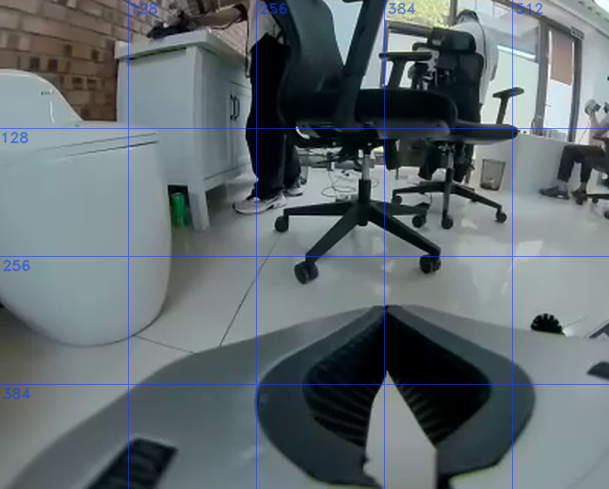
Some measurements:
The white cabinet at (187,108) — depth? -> Around 806 millimeters.
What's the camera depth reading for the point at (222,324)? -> Roughly 560 millimeters.
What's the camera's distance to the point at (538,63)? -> About 1416 millimeters.
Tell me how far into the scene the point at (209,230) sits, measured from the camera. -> That's 1034 millimeters.
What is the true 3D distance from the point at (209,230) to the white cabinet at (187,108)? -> It's about 503 millimeters.
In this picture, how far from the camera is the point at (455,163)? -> Approximately 991 millimeters.
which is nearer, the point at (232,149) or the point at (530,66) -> That's the point at (232,149).
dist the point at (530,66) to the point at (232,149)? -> roughly 3870 millimeters
